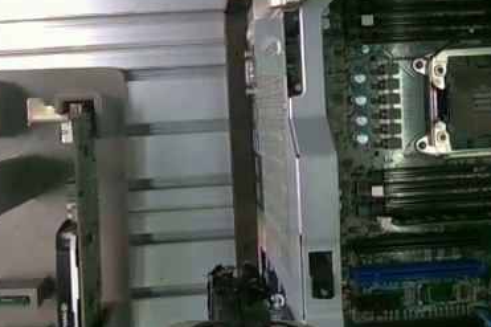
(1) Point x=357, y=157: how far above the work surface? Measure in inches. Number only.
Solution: 0.6
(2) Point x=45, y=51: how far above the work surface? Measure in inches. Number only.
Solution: 0.0
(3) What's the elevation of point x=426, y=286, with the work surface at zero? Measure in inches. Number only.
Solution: 0.6
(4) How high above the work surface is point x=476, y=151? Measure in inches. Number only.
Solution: 0.7
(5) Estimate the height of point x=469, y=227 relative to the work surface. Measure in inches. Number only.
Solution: 0.6
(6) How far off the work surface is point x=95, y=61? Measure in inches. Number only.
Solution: 0.0
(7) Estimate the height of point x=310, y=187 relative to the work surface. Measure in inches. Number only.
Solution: 6.6
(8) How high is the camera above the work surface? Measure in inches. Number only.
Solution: 14.8
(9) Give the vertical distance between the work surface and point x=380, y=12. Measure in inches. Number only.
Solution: 0.8
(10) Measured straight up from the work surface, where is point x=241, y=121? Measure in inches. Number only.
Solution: 0.6
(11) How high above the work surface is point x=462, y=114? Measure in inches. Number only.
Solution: 0.7
